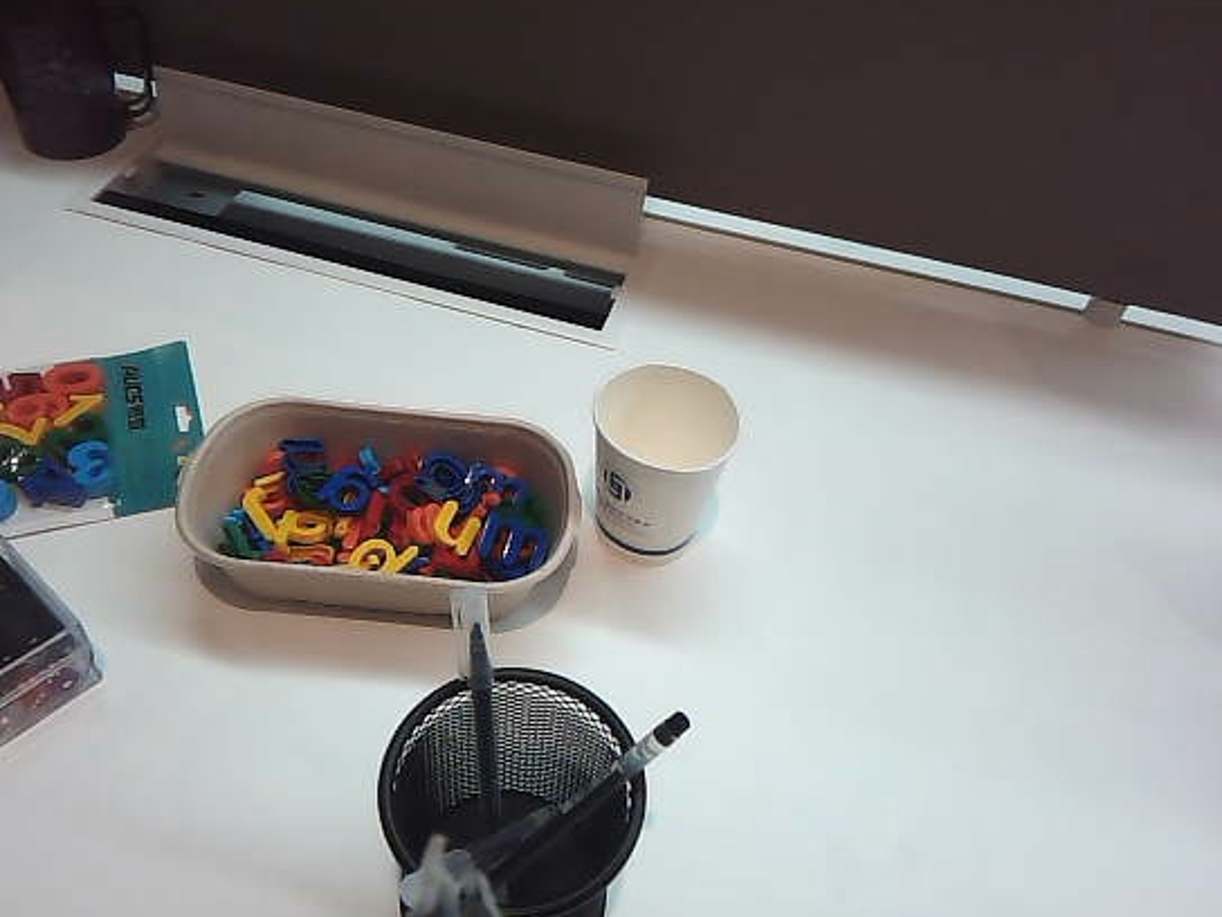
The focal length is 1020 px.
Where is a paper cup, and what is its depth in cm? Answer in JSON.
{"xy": [666, 421], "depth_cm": 50.7}
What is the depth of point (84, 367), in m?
0.589
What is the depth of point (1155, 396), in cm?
65.5
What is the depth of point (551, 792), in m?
0.399
